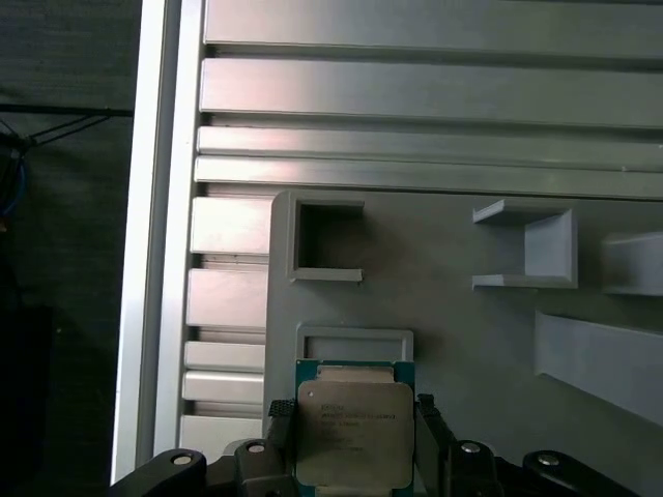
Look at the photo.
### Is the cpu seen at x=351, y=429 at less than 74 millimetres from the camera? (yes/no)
no

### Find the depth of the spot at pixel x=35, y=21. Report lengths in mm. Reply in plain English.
The spot at pixel x=35, y=21 is at a depth of 1153 millimetres.

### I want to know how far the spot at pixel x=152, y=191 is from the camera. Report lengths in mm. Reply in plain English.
The image puts the spot at pixel x=152, y=191 at a depth of 229 millimetres.

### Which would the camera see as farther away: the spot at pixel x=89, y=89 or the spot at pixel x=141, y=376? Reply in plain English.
From the camera's viewpoint, the farther of the spot at pixel x=89, y=89 and the spot at pixel x=141, y=376 is the spot at pixel x=89, y=89.

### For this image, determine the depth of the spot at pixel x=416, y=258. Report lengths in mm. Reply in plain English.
Along the camera's viewing axis, the spot at pixel x=416, y=258 is 217 millimetres out.

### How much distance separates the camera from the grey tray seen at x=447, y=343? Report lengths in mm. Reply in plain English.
The camera is separated from the grey tray seen at x=447, y=343 by 214 millimetres.

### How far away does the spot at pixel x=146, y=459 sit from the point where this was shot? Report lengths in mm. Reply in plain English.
The spot at pixel x=146, y=459 has a depth from the camera of 225 millimetres.

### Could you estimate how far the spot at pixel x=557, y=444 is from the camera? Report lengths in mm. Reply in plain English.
Measured from the camera, the spot at pixel x=557, y=444 is 211 millimetres away.

